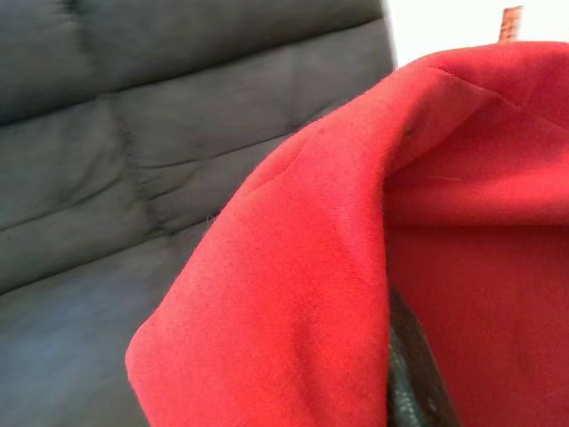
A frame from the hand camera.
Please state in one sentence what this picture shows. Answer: The picture shows a piece of bright red fabric held up close to the camera, with dark grey upholstered furniture in the background.
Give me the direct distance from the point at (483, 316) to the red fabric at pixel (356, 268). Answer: 5.4cm.
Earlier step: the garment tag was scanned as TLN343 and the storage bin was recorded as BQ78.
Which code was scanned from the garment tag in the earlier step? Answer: The garment tag was scanned as TLN343.
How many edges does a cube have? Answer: Twelve edges
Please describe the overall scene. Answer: A folded piece of red fabric fills much of the foreground and the right side of the view. Behind it is a blurred, dark grey upholstered surface with seams, resembling a sofa. A bright white area with a small orange-brown object appears in the upper right corner.
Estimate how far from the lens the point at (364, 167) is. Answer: 6.4cm.
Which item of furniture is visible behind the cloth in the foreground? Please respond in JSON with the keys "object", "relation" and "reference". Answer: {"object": "sofa", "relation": "behind", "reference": "cloth"}
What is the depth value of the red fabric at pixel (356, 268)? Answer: 6.1cm.
